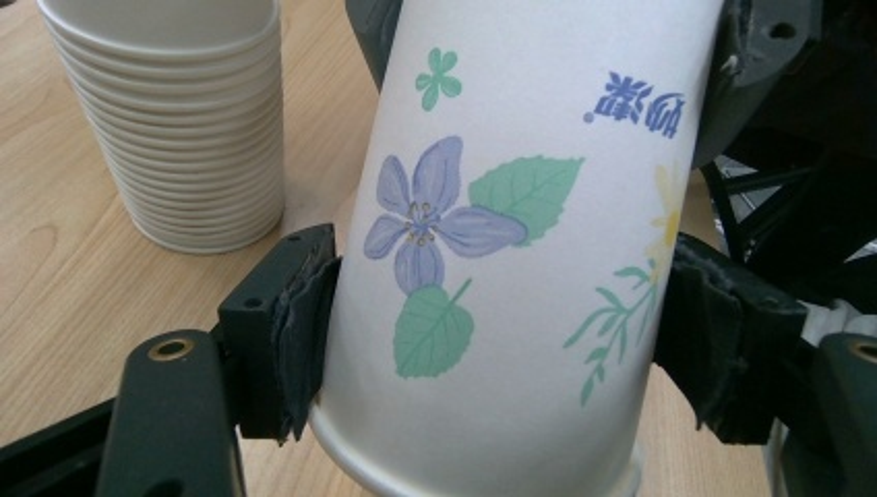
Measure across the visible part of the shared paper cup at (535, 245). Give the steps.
Actual size ≈ 5.2 cm
Edges: (354, 213), (668, 269)
Apparent size = sqrt((668 - 354)^2 + (269 - 213)^2) = 319 px
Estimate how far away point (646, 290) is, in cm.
7.0
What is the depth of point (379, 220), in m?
0.073
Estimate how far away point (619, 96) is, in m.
0.060
